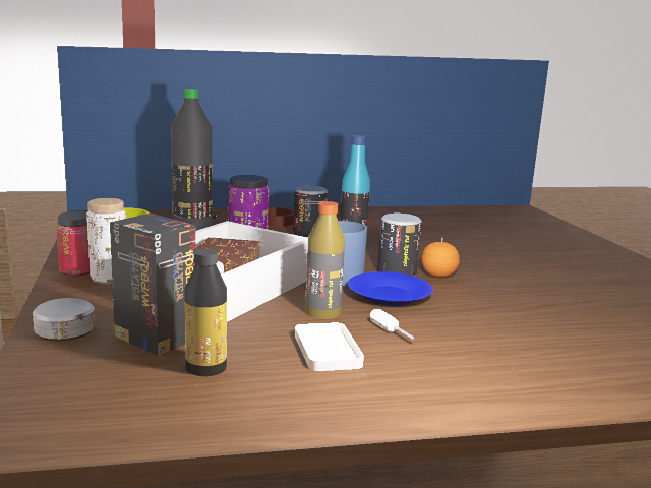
estimated depth of the bottle @ (324,264):
3.4 feet
estimated depth of the plate @ (390,288):
4.0 feet
estimated depth of the can @ (399,243):
4.1 feet
estimated depth of the spot at pixel (314,202):
4.8 feet
estimated depth of the spot at pixel (63,261):
3.9 feet
estimated depth of the spot at pixel (210,234):
4.2 feet
larger camera distance the spot at pixel (333,234) or the spot at pixel (248,205):
the spot at pixel (248,205)
